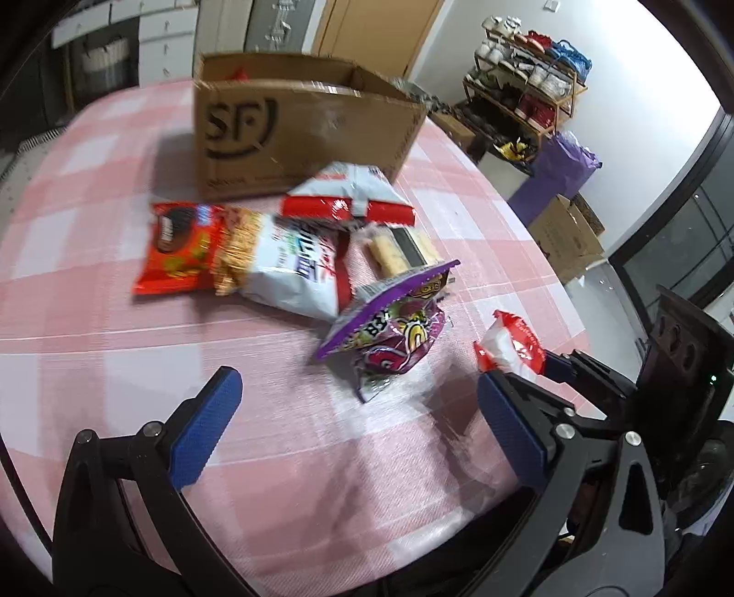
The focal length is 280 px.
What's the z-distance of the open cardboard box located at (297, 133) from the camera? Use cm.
22.7 cm
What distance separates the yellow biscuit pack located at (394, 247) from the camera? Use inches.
10.7 in
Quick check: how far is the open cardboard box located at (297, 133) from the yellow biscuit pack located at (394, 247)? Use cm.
14.3 cm
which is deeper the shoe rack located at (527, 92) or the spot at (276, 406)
The shoe rack located at (527, 92)
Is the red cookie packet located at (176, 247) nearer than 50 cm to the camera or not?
Yes
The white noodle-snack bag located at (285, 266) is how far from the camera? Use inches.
7.5 in
